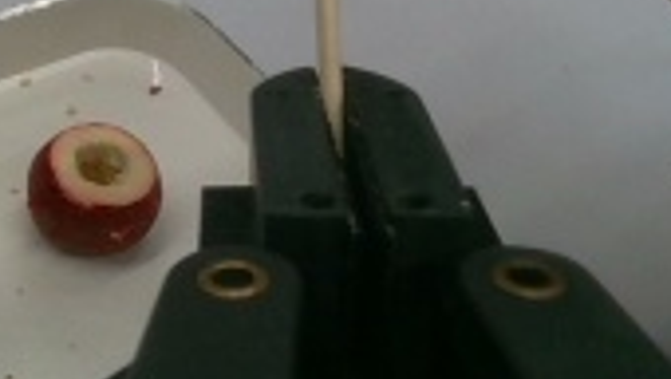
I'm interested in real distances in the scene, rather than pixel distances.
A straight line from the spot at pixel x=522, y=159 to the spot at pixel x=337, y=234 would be 205mm long.
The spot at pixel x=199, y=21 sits 243mm from the camera.
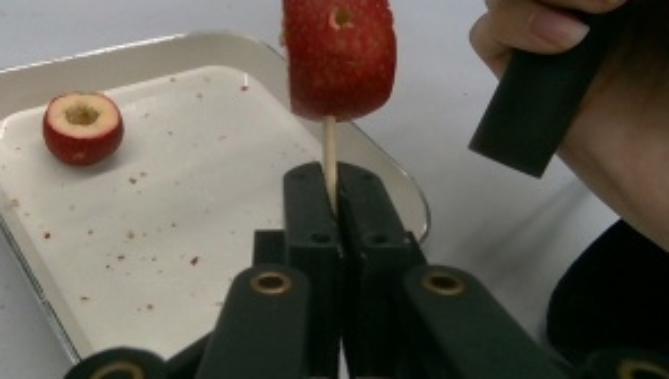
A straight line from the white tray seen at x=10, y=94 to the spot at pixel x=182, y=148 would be 72mm long.
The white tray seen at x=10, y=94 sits 183mm from the camera.
